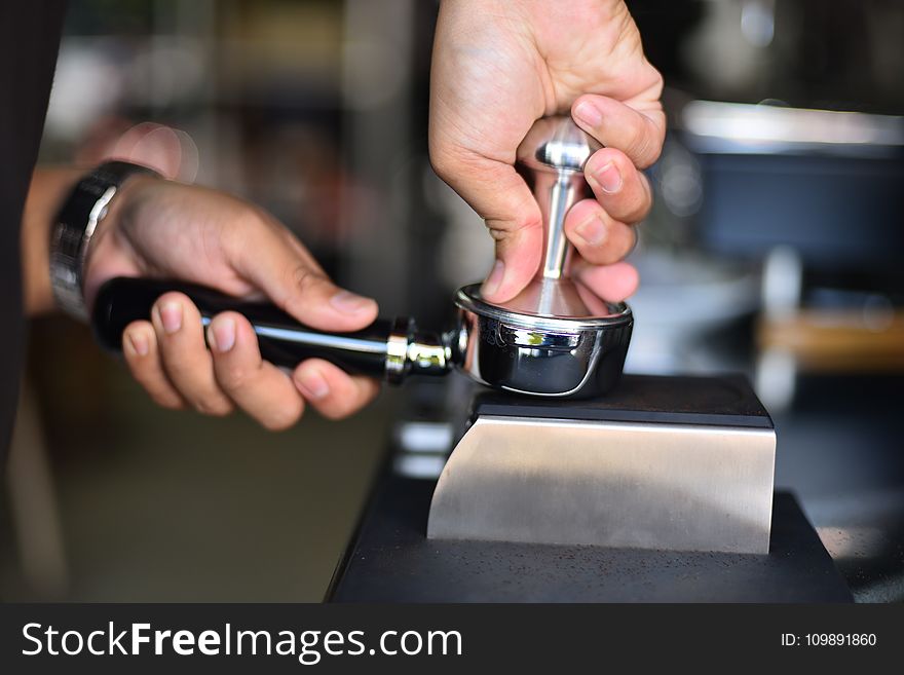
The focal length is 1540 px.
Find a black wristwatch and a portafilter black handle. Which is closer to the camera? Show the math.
Black wristwatch: at (83, 229), depth ≈ 71.6 cm
Portafilter black handle: at (279, 330), depth ≈ 61.2 cm
Compare the depths: 61.2 < 71.6
Closer: portafilter black handle
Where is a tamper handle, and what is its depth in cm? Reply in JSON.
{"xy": [557, 181], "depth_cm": 57.9}
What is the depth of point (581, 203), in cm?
58.2
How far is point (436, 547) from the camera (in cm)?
53.4
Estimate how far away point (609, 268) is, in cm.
63.8
